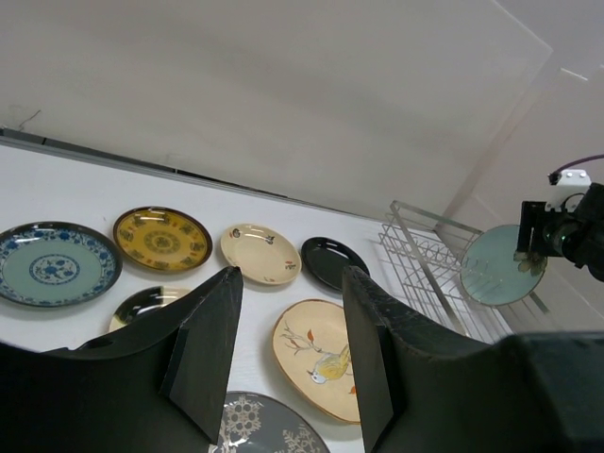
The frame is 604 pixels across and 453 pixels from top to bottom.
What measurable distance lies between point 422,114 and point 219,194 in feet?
1.67

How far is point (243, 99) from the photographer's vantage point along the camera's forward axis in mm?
721

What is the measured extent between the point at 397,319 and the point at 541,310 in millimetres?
943

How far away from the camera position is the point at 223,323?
115 millimetres

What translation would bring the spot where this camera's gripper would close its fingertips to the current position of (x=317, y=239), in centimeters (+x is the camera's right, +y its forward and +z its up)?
(3.2, 60.9, 0.1)

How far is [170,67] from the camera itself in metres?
0.64

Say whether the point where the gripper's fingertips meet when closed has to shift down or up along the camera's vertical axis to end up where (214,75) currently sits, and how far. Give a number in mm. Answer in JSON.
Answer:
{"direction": "up", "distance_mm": 304}

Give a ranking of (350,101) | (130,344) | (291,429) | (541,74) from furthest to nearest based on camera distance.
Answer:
(541,74) > (350,101) > (291,429) > (130,344)

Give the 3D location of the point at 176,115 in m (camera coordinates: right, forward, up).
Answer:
(-0.246, 0.702, 0.222)

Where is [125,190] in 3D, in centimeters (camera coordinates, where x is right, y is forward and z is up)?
(-31.7, 64.7, 7.4)

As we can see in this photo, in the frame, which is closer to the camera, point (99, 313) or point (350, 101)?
point (99, 313)

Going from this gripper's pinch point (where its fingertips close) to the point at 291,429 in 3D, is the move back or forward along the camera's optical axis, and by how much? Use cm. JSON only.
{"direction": "forward", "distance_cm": 27.6}

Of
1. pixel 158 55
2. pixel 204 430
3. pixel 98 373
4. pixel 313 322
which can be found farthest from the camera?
pixel 158 55

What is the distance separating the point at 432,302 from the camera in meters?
0.80

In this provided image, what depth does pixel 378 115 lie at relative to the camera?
0.83 m

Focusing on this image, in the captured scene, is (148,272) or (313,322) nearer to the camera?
(148,272)

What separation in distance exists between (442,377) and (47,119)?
0.79 m

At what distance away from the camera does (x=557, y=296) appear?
83.5 centimetres

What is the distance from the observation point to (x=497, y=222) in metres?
0.99

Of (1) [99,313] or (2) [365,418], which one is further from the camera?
(1) [99,313]

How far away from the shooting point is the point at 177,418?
0.08 metres

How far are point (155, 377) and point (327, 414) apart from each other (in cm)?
46.4

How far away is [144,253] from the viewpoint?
549mm

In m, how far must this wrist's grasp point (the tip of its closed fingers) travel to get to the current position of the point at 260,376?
0.37

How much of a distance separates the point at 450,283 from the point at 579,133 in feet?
1.45

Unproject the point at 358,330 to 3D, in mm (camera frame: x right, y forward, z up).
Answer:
(16, 109, -29)

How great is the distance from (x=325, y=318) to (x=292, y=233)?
0.752 ft
